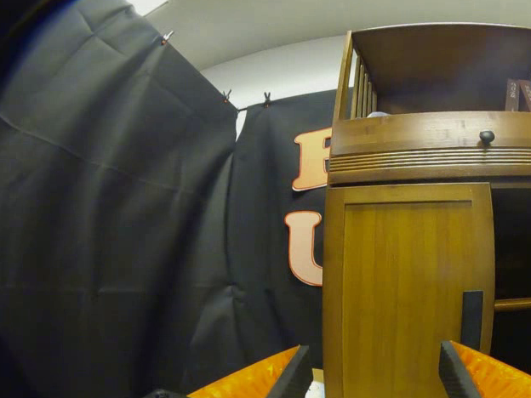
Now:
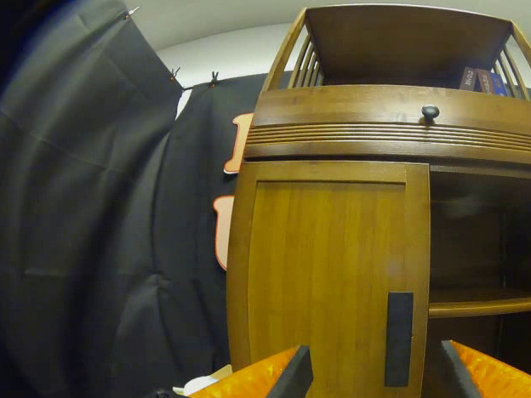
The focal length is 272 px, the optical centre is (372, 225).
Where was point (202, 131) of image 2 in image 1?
[265, 150]
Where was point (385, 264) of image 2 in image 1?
[459, 270]
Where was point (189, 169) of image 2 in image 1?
[256, 187]
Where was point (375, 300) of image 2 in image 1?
[451, 299]
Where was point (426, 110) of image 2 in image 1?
[483, 134]
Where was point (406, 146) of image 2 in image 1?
[469, 168]
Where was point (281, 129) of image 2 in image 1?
[360, 157]
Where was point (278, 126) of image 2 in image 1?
[357, 154]
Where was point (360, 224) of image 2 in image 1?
[437, 238]
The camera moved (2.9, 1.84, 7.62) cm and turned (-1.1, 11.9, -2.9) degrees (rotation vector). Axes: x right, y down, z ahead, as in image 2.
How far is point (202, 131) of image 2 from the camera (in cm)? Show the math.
Same point in image 1: (265, 150)
Lens distortion: too large to triangulate
Estimated depth ≈ 93.6 cm
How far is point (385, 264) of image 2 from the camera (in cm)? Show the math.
Same point in image 1: (459, 270)
Lens distortion: too large to triangulate
Estimated depth ≈ 35.1 cm
